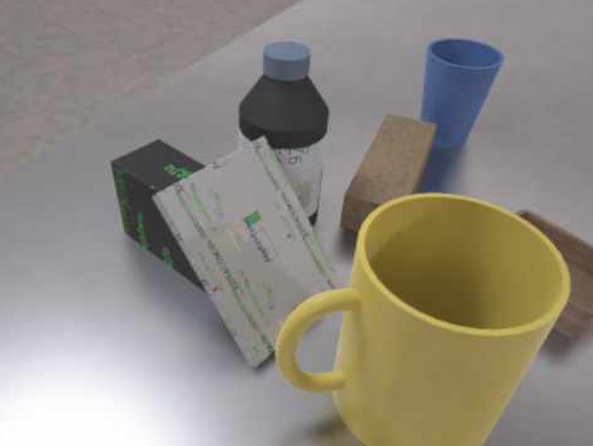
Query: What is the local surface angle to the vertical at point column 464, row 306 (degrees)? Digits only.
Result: 0
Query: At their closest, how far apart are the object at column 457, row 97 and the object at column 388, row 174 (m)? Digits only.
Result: 0.013
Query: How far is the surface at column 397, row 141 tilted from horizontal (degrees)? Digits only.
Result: 0
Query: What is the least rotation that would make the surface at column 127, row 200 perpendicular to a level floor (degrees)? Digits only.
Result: 0
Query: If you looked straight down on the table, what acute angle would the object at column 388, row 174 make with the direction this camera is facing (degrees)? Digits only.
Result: 17
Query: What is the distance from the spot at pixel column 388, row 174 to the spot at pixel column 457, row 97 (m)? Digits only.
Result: 0.114
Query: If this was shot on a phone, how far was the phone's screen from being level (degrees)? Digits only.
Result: 51
